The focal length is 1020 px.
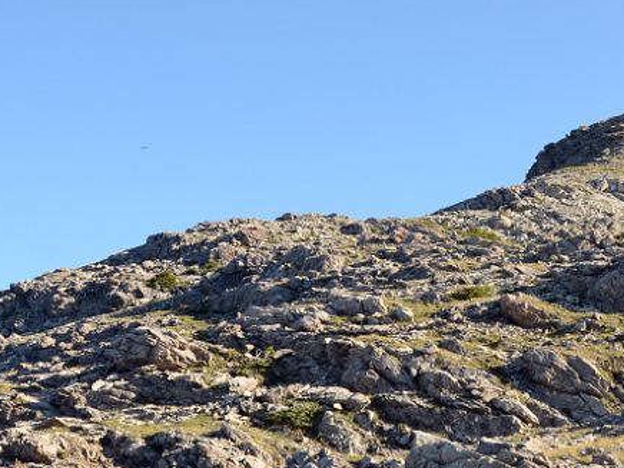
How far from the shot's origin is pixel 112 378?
56.6 metres

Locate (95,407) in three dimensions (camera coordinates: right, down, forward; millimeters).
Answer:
(-10827, 8891, 53260)

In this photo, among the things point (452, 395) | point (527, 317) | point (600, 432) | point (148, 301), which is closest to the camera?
point (600, 432)

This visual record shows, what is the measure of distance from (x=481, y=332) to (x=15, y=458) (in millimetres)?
25817

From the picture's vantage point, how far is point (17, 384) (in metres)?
58.7

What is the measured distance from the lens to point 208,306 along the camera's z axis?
72.7 metres

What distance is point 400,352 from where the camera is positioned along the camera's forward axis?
54.2 m

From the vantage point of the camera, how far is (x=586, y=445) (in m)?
32.5

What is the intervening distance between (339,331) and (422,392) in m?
9.27

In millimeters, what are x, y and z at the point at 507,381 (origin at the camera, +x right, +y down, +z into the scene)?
(10071, 7611, 51599)

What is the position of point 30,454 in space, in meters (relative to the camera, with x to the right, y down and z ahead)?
(-12.38, 9.93, 47.03)

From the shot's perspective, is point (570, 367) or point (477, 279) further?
point (477, 279)

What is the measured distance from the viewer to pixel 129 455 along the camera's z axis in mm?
46600

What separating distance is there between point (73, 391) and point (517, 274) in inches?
1236

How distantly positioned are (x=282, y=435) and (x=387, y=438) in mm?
4979

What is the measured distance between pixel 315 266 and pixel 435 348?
22.3 metres

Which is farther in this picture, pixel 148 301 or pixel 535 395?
pixel 148 301

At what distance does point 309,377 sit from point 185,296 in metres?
24.2

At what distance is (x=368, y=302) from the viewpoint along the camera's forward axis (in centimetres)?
6351

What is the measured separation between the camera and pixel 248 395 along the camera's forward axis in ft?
174

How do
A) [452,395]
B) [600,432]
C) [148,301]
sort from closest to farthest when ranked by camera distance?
1. [600,432]
2. [452,395]
3. [148,301]

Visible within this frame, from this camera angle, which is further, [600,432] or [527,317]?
[527,317]

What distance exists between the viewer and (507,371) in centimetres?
5238
